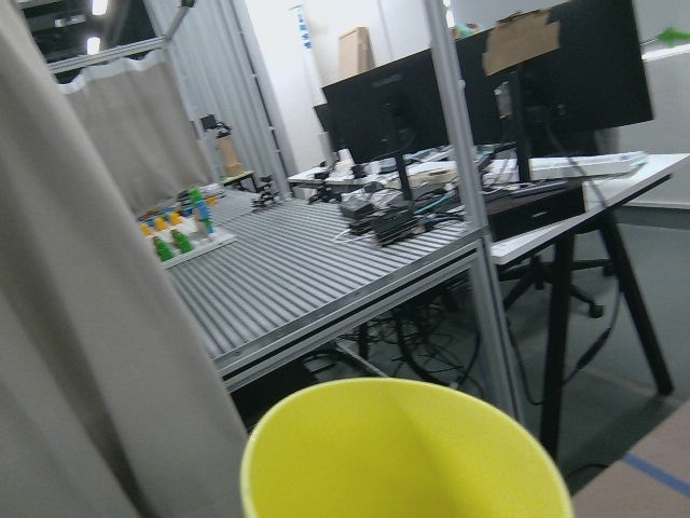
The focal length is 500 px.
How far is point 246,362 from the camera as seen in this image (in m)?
0.858

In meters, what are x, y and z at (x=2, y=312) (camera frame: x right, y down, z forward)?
(-0.433, 0.065, 0.630)

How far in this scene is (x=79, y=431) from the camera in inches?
27.25

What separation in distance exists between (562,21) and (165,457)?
4.252 ft

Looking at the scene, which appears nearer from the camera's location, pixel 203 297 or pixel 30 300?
pixel 30 300

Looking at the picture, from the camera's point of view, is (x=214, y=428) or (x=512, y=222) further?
(x=512, y=222)

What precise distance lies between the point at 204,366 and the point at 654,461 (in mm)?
589

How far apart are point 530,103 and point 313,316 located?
33.74 inches

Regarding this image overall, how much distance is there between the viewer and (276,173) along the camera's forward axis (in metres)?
2.073

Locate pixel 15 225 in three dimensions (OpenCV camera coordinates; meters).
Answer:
(-0.441, -0.048, 0.667)

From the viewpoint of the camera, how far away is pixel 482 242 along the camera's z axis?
1.048 meters

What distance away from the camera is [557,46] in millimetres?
1246

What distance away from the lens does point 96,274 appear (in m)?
0.696

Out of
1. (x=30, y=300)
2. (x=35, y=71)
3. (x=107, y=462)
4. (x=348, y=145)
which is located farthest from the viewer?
(x=348, y=145)

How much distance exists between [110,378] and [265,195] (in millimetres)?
1466

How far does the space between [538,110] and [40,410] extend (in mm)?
1248

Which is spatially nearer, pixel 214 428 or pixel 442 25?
pixel 214 428

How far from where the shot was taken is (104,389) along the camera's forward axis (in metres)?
0.720

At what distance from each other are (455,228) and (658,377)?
90.4 cm

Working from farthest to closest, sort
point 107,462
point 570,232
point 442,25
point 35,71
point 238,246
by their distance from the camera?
point 238,246 > point 570,232 > point 442,25 > point 107,462 > point 35,71

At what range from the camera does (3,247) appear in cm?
67.3

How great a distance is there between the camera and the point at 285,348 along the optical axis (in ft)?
2.945

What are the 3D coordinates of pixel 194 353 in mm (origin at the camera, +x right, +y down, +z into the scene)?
(-225, 138, 748)
